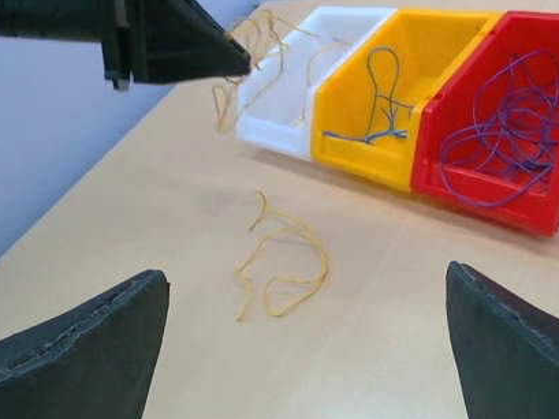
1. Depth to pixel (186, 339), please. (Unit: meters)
0.471 metres
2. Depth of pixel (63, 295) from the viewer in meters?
0.598 metres
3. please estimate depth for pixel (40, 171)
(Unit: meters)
0.787 metres
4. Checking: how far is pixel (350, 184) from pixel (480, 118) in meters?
0.134 metres
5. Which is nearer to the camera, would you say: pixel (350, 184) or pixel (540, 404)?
pixel (540, 404)
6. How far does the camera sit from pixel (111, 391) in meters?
0.113 metres
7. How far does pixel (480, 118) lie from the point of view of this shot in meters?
0.446 metres
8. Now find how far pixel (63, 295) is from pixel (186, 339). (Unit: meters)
0.199 metres
